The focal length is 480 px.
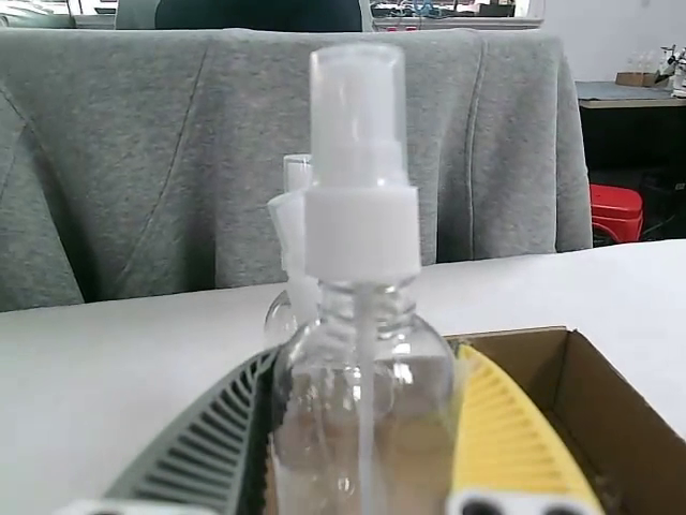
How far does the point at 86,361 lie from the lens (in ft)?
1.081

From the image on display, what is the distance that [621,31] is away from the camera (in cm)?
217.0

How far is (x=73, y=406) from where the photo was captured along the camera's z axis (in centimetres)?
29.0

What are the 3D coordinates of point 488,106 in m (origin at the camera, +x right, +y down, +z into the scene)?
(0.120, -0.127, 0.406)

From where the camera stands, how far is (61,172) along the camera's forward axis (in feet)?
1.299

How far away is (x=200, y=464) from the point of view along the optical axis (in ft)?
0.270

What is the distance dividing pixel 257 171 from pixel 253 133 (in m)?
0.029

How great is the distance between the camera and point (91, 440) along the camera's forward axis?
265 mm

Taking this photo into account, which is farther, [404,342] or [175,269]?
[175,269]

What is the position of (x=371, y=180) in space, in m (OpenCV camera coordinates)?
(0.005, -0.015, 0.095)

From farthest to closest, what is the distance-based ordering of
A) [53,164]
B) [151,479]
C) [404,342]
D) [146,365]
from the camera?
[53,164]
[146,365]
[404,342]
[151,479]

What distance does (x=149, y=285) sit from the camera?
1.440 feet

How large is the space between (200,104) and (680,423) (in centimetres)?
37.3

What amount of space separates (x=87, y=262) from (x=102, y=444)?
0.220 m

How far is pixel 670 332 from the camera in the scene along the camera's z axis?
13.70 inches

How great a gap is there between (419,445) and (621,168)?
7.884 feet

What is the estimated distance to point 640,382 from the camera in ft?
0.986

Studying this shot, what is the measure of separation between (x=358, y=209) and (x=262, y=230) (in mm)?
311

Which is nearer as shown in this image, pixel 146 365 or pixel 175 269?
pixel 146 365

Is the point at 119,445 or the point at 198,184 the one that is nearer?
the point at 119,445

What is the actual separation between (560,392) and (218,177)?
0.286 m

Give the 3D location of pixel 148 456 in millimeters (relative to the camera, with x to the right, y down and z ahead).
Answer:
(-33, 34, 83)

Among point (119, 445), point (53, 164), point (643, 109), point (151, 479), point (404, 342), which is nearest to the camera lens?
point (151, 479)
